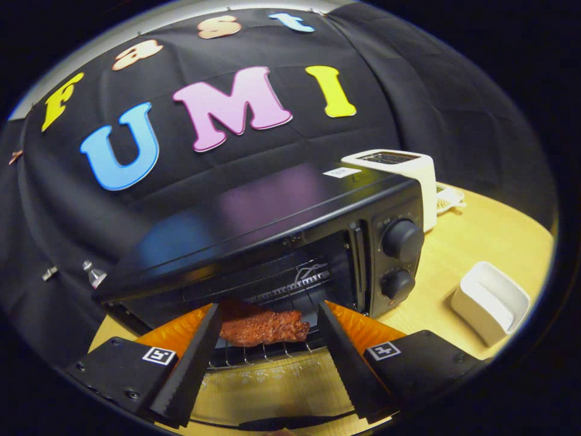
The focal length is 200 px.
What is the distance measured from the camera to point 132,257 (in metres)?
0.156

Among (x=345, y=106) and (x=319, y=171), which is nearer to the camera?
(x=319, y=171)

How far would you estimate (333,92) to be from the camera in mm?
644

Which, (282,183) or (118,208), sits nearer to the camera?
(282,183)

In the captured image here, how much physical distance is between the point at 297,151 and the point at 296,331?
645mm

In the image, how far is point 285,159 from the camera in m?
0.662

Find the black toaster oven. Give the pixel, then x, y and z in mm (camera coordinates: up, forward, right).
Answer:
[260, 212], at (5, 154, -23)

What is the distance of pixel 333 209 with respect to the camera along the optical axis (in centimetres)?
11.8

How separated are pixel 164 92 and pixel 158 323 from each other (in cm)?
77.1

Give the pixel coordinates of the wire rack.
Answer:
[260,354]

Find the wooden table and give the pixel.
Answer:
(483, 236)

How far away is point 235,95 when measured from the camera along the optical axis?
544mm

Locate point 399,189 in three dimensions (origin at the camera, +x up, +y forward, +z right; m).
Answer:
(0.023, 0.123, 0.076)

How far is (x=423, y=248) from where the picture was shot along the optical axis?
28.0 centimetres

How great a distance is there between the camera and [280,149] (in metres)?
0.648

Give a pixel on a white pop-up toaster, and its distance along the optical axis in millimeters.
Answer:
(405, 166), 260 millimeters

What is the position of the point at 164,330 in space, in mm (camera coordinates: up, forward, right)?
(-77, 80, -72)

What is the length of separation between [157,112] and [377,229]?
2.433 ft

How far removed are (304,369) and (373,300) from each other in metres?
0.123

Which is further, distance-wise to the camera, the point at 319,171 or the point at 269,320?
the point at 319,171

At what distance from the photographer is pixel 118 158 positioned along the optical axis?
0.458m

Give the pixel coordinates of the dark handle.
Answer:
[290,422]

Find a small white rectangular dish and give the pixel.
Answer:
(491, 300)
